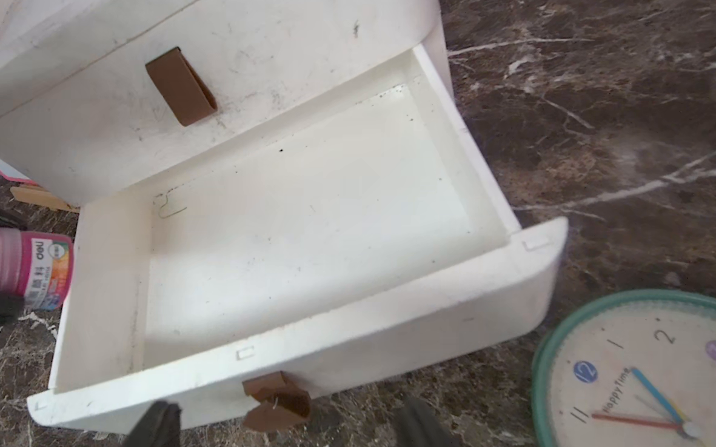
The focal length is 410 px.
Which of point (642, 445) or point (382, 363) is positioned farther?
point (642, 445)

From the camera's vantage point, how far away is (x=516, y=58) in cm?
39.9

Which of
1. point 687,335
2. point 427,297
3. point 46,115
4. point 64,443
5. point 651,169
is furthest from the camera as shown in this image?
point 64,443

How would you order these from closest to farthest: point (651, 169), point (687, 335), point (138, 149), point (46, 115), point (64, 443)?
point (46, 115)
point (138, 149)
point (687, 335)
point (651, 169)
point (64, 443)

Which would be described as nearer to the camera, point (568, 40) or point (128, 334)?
point (128, 334)

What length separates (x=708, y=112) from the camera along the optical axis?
32.9cm

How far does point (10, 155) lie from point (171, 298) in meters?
0.134

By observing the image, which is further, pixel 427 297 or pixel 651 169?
pixel 651 169

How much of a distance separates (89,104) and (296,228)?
14.5 cm

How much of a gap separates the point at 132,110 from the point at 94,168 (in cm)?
5.4

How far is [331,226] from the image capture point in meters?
0.269

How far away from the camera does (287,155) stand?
0.305 m

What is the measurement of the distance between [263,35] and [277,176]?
4.79 inches

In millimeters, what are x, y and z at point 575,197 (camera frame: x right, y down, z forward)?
(150, -19, 327)

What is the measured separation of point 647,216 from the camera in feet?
1.012

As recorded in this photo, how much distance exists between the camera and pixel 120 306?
25.7cm

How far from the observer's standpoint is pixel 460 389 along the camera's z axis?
0.950 ft

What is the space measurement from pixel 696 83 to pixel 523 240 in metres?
0.269

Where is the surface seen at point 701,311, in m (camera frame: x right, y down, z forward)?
(0.168, 0.040, 0.247)

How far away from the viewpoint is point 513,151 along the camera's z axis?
356mm

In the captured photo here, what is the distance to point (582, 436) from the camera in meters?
0.239

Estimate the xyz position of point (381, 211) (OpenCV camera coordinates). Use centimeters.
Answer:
(1.2, -0.8, 26.3)

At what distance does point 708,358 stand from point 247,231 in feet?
0.843
